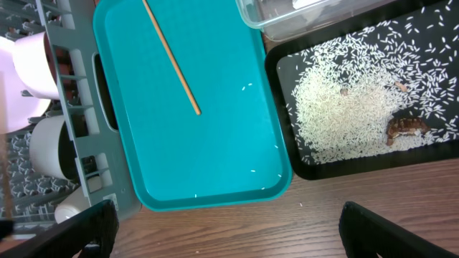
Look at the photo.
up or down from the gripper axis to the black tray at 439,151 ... Down.
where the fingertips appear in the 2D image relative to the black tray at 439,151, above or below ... Below.
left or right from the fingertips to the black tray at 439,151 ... Right.
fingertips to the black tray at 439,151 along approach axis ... 0.17 m.
